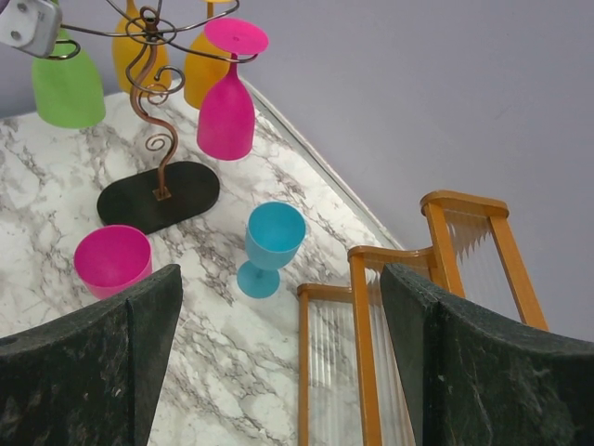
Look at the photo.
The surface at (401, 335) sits 0.124 meters from the camera.
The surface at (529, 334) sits 0.075 meters from the camera.
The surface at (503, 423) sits 0.068 meters from the camera.
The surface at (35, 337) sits 0.078 meters from the camera.
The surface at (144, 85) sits 0.475 meters from the camera.
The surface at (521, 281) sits 0.385 meters from the camera.
